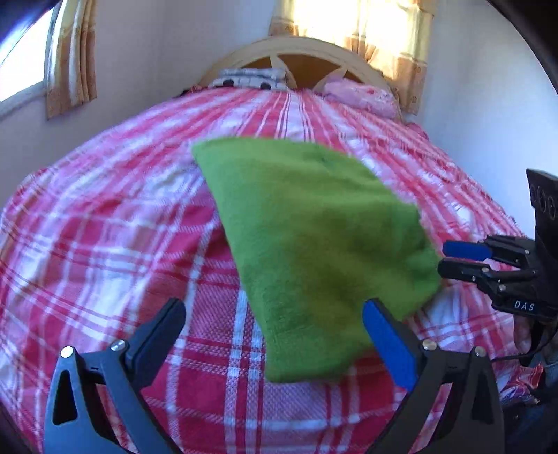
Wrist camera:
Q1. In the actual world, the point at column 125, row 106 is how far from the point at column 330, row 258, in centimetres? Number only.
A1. 184.5

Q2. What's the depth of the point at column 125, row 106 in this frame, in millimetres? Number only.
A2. 1115

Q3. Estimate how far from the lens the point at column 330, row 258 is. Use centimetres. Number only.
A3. 12.9

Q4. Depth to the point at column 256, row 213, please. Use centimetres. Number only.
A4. 14.2

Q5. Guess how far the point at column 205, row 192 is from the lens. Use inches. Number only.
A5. 9.2

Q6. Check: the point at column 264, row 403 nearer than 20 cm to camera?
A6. Yes

